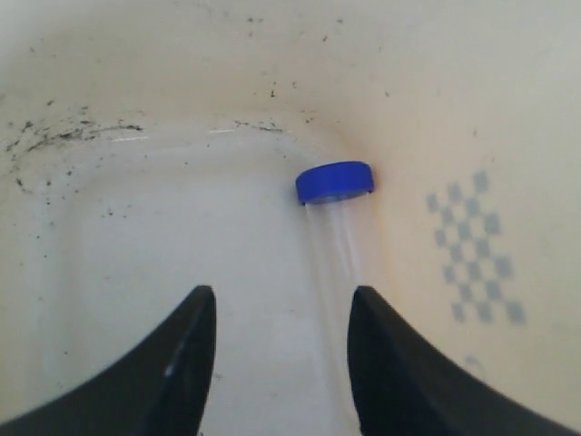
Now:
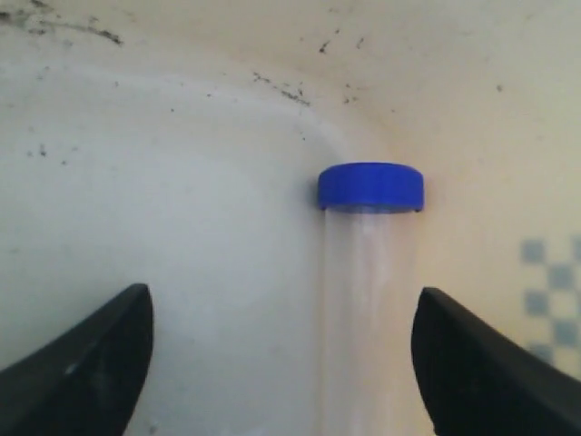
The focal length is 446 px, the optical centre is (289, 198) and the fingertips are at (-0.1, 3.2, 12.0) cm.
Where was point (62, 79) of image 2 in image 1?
[111, 163]
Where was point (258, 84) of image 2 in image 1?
[240, 128]
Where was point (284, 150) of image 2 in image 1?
[269, 171]
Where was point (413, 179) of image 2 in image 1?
[361, 169]
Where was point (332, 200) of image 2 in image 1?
[308, 197]
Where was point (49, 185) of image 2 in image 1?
[121, 233]
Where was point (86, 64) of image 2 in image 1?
[126, 151]
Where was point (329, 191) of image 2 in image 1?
[304, 191]
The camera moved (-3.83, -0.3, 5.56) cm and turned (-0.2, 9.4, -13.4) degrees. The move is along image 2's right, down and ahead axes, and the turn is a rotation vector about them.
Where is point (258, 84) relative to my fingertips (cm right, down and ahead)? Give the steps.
In image 1: (240, 128)
Lens distortion: small
Corrected for the turn = (240, 128) rotated by (0.2, -9.4, 13.4) degrees = (183, 106)
Disparity in x = 183 - 258 = -75 px
Pixels from centre = 183 - 289 = -106 px
Depth = (focal length * move right - pixels from centre * move ahead) / disparity = (446 * (-3.83) - (-106) * 5.56) / (-75) = (-1708.18 - (-589.36)) / (-75) = -1118.82 / (-75) = 14.9 cm
Right of the camera = (x - centre x) * depth / focal length = (258 - 289) * 14.9 / 446 = -1.0 cm
Down from the camera = (y - centre y) * depth / focal length = (84 - 198) * 14.9 / 446 = -3.8 cm
From the fingertips = (right, down, depth) - fingertips = (-1.0, -3.8, 14.9) - (-0.1, 3.2, 12.0) = (-0.9, -7.0, 2.9) cm
Would the fingertips close on that exact spot? no
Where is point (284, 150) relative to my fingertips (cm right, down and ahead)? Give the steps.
In image 1: (269, 171)
Lens distortion: small
Corrected for the turn = (269, 171) rotated by (0.2, -9.4, 13.4) degrees = (202, 156)
Disparity in x = 202 - 284 = -82 px
Pixels from centre = 202 - 289 = -87 px
Depth = (focal length * move right - pixels from centre * move ahead) / disparity = (446 * (-3.83) - (-87) * 5.56) / (-82) = (-1708.18 - (-483.72)) / (-82) = -1224.46 / (-82) = 14.9 cm
Right of the camera = (x - centre x) * depth / focal length = (284 - 289) * 14.9 / 446 = -0.2 cm
Down from the camera = (y - centre y) * depth / focal length = (150 - 198) * 14.9 / 446 = -1.6 cm
From the fingertips = (right, down, depth) - fingertips = (-0.2, -1.6, 14.9) - (-0.1, 3.2, 12.0) = (-0.1, -4.8, 2.9) cm
Would the fingertips close on that exact spot? no
